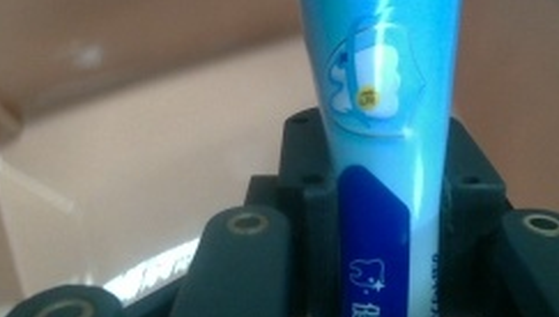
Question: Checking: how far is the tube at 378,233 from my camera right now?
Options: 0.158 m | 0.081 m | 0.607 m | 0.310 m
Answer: 0.081 m

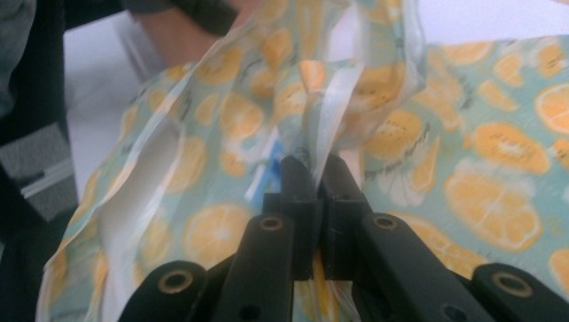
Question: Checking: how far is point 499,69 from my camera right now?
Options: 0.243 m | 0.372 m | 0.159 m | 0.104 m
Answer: 0.243 m

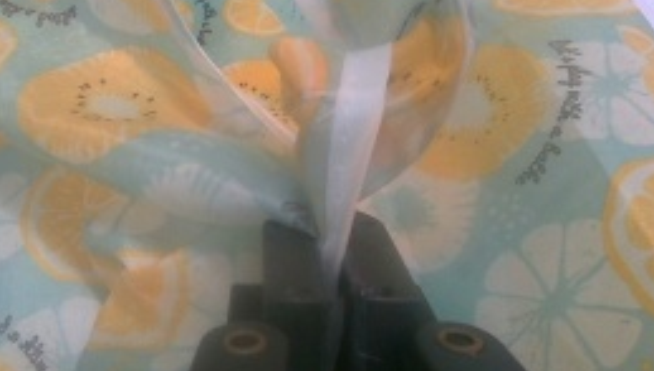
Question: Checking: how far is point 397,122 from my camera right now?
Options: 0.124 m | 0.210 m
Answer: 0.124 m

